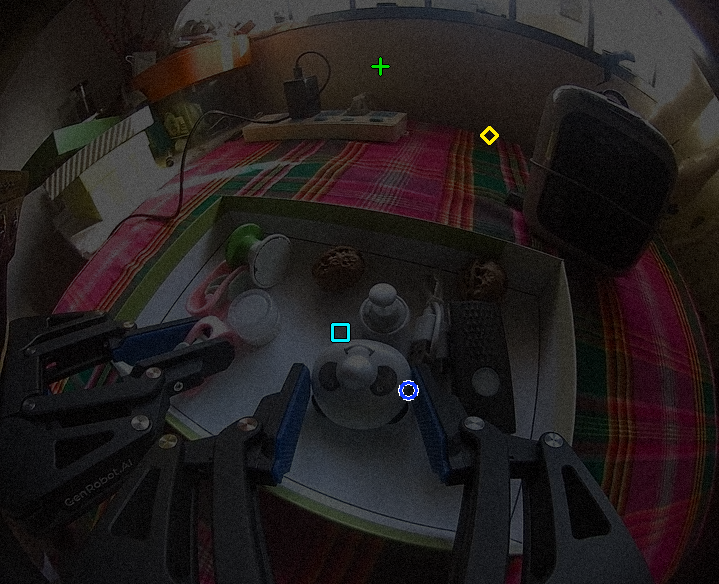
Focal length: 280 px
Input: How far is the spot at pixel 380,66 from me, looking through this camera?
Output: Around 35.9 cm
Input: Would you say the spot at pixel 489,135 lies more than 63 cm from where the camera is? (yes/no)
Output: No
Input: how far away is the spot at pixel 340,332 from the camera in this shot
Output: Around 15.1 cm
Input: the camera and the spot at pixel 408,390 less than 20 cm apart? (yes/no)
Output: Yes
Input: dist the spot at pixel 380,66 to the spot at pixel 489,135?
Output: Around 22.8 cm
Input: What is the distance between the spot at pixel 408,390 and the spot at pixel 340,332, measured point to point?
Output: Around 5.5 cm
